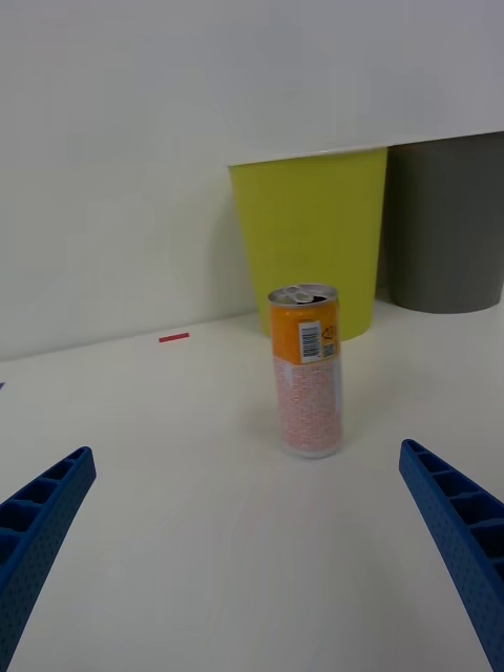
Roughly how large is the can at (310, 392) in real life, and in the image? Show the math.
True span: about 13.8 cm
Opposite edges: (302, 284), (315, 457)
Span in pixels = sqrt((315 - 302)^2 + (457 - 284)^2) = 173 px
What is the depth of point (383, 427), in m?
0.361
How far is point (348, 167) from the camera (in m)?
0.441
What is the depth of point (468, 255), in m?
0.539
